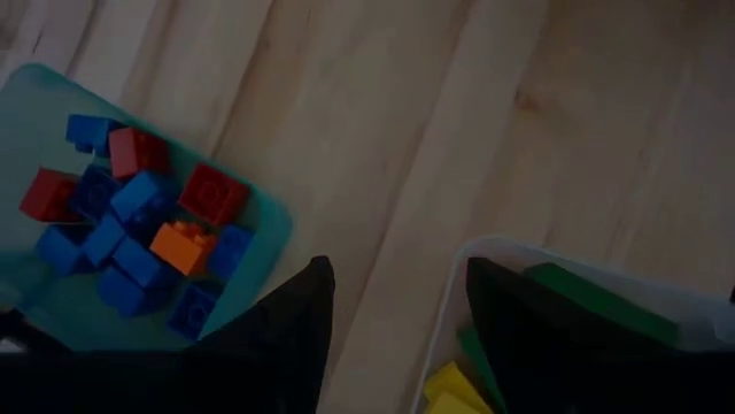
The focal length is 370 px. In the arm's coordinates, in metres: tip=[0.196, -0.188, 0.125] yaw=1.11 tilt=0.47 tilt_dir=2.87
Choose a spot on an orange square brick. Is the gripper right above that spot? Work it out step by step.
Orange square brick: at (182, 245)
Spot straight below the gripper: (406, 262)
Gap right in the image ≈ -0.137 m
Gap up in the image ≈ 0.011 m
Image right, in the arm's axes = (cos(yaw), sin(yaw)) = (cos(1.11), sin(1.11)) = (0.445, 0.896)
Image up, in the arm's axes = (-sin(yaw), cos(yaw)) = (-0.896, 0.445)
Move = gap right * image right + gap up * image up = -0.137 * (0.445, 0.896) + 0.011 * (-0.896, 0.445) = (-0.071, -0.118) m
Goal = tip + move = (0.196, -0.188) + (-0.071, -0.118) = (0.125, -0.306) m
Length of the move = sqrt((-0.071)^2 + (-0.118)^2) = 0.138 m
Lined up (within 0.02 m)? 0.138 >= 0.02, so no
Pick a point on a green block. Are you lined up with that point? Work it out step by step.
Green block: at (572, 286)
Spot straight below the gripper: (406, 262)
Gap right in the image ≈ 0.097 m
Gap up in the image ≈ -0.014 m
Image right, in the arm's axes = (cos(yaw), sin(yaw)) = (cos(1.11), sin(1.11)) = (0.445, 0.896)
Image up, in the arm's axes = (-sin(yaw), cos(yaw)) = (-0.896, 0.445)
Move = gap right * image right + gap up * image up = 0.097 * (0.445, 0.896) + (-0.014) * (-0.896, 0.445) = (0.056, 0.081) m
Goal = tip + move = (0.196, -0.188) + (0.056, 0.081) = (0.252, -0.107) m
Length of the move = sqrt(0.056^2 + 0.081^2) = 0.098 m
Lined up (within 0.02 m)? 0.098 >= 0.02, so no
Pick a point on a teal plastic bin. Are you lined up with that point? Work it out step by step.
Teal plastic bin: at (62, 306)
Spot straight below the gripper: (406, 262)
Gap right in the image ≈ -0.251 m
Gap up in the image ≈ -0.033 m
Image right, in the arm's axes = (cos(yaw), sin(yaw)) = (cos(1.11), sin(1.11)) = (0.445, 0.896)
Image up, in the arm's axes = (-sin(yaw), cos(yaw)) = (-0.896, 0.445)
Move = gap right * image right + gap up * image up = -0.251 * (0.445, 0.896) + (-0.033) * (-0.896, 0.445) = (-0.082, -0.240) m
Goal = tip + move = (0.196, -0.188) + (-0.082, -0.240) = (0.114, -0.428) m
Length of the move = sqrt((-0.082)^2 + (-0.240)^2) = 0.254 m
Lined up (within 0.02 m)? 0.254 >= 0.02, so no
